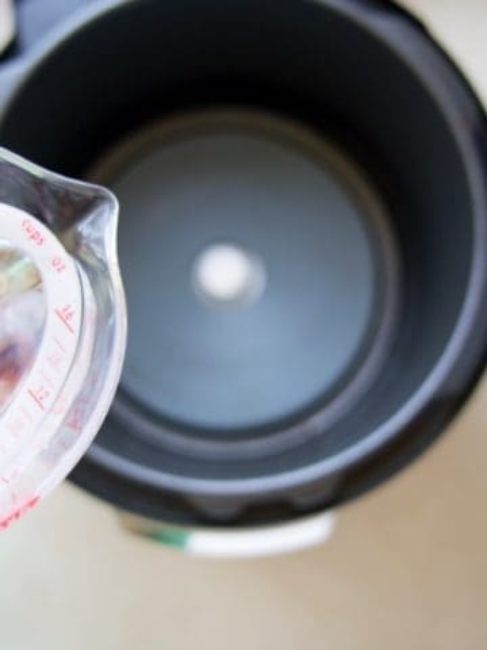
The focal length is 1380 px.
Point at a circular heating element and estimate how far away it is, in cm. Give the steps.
Location: (244, 270)
Endpoints: (225, 113), (263, 424)
Size in the image = √((263 - 225)² + (424 - 113)²) = 313 px
True size ≈ 17.7 cm
Depth = focal length × true size / size in the image = 1380 × 17.7 / 313 = 78.0 cm
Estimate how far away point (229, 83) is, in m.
0.781
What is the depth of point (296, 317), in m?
0.775
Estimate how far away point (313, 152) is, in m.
0.797
